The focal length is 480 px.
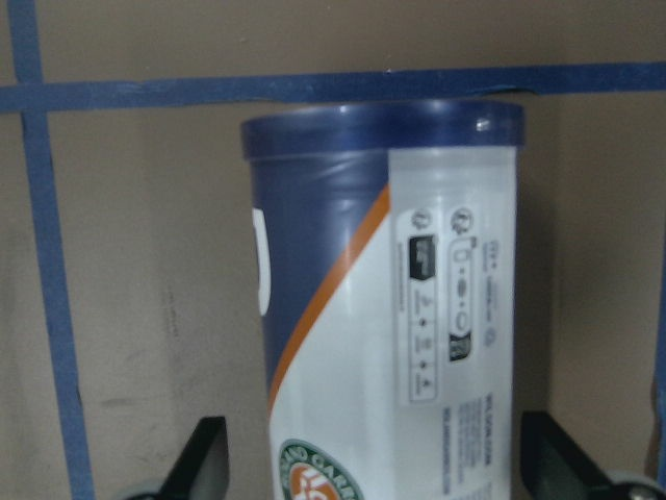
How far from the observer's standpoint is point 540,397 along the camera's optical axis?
0.192 meters

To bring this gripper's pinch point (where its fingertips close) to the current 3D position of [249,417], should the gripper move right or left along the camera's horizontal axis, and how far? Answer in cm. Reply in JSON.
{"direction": "left", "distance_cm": 4.7}

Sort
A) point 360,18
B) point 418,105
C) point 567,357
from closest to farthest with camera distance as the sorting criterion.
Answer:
point 418,105
point 360,18
point 567,357

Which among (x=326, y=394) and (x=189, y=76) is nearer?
(x=326, y=394)

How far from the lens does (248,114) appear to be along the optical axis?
17.5 centimetres

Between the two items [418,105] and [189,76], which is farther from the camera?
[189,76]

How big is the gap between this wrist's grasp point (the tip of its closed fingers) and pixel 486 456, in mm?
48

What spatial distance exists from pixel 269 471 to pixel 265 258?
11.7 cm

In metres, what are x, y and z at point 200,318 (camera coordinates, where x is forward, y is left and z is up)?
(0.189, 0.052, -0.026)

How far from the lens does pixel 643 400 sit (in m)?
0.192

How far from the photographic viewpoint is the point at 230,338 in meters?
0.190

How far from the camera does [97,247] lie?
18.4 cm

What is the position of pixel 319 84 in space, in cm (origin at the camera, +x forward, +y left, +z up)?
(17.3, 0.5, 6.0)

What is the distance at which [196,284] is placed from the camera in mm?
186

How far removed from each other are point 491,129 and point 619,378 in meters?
0.122

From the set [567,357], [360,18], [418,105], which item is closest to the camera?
[418,105]

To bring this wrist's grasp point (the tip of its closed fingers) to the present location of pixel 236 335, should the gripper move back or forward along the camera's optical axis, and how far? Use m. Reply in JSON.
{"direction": "forward", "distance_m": 0.029}

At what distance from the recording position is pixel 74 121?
6.93 inches

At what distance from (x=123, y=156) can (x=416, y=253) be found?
4.90 inches

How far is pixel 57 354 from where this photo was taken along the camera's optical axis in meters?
0.192

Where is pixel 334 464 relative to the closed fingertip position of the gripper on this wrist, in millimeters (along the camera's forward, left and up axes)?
(-40, 12, 5)

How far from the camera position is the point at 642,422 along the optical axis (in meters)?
0.194

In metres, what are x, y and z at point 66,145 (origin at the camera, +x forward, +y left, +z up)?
(0.178, 0.099, 0.039)

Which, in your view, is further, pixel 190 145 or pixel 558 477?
pixel 190 145

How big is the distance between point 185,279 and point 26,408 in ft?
0.287

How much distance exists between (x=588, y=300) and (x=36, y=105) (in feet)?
0.716
